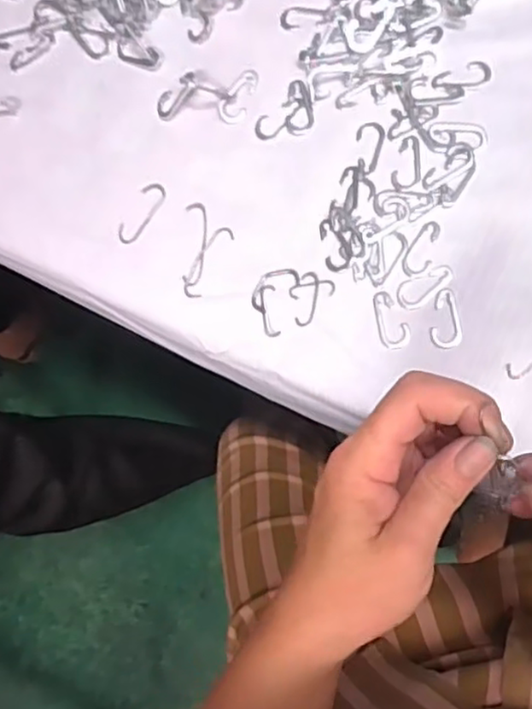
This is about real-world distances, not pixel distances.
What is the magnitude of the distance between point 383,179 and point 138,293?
0.174 meters

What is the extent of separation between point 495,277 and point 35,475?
0.618 meters

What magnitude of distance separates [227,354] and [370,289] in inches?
3.90

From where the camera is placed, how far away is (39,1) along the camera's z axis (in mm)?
513

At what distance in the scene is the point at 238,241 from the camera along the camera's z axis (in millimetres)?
443

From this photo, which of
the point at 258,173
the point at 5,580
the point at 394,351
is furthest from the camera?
the point at 5,580

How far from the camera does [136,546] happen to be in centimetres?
122.6

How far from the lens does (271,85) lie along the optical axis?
0.459 m

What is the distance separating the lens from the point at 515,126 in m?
0.414

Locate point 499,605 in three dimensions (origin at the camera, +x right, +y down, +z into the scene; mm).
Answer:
(164, 176, 436)

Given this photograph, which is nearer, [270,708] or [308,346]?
[270,708]

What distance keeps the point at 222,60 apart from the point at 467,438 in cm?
33.3

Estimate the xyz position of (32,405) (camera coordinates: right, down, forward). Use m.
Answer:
(-0.440, 0.104, 1.341)

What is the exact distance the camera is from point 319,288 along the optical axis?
1.391ft

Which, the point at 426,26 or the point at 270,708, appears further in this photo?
the point at 426,26

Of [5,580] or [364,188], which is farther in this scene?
[5,580]

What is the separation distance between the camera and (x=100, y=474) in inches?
35.32

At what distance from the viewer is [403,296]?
0.410 m

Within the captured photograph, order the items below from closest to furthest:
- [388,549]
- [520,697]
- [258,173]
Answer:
[388,549]
[520,697]
[258,173]

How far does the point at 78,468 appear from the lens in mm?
872

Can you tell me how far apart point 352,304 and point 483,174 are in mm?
114

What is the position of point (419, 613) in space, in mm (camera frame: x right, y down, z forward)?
(107, 181, 442)

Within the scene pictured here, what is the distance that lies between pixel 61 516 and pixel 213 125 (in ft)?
1.893
